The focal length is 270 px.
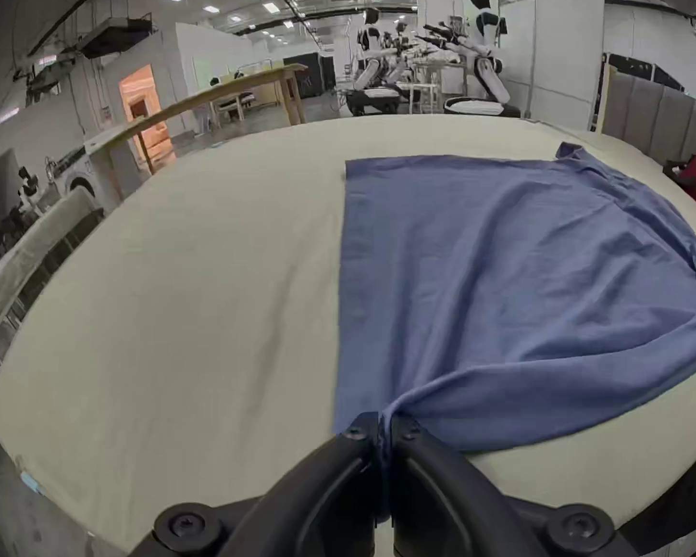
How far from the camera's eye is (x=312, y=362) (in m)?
0.19

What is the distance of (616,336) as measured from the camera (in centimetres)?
14.3

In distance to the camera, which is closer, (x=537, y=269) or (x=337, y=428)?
(x=337, y=428)

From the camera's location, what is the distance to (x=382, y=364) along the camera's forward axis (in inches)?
6.95

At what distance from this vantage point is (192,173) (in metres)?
0.73

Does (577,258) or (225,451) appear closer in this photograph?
(225,451)

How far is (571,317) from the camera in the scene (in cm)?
16.4

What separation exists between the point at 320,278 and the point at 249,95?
7.38 m

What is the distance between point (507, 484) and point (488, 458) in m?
0.03

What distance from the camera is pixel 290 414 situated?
0.16 meters

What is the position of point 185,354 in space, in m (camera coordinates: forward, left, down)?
(0.215, 0.149, 0.065)

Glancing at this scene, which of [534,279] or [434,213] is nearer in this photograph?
[534,279]

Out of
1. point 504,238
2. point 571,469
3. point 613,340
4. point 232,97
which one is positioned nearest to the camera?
point 571,469

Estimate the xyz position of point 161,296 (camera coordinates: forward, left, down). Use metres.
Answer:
(0.287, 0.229, 0.018)

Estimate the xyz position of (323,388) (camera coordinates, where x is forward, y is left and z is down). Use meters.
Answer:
(0.174, 0.018, 0.074)

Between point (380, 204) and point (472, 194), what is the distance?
0.12m

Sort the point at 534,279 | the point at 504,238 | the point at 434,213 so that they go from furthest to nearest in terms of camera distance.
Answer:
1. the point at 434,213
2. the point at 504,238
3. the point at 534,279

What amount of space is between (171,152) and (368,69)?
4375 mm

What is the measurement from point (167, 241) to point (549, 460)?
0.54 meters

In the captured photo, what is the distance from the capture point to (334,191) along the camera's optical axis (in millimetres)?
403

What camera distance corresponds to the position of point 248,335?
0.22m

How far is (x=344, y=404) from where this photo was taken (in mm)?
162

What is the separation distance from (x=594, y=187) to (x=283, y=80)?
5.681 ft
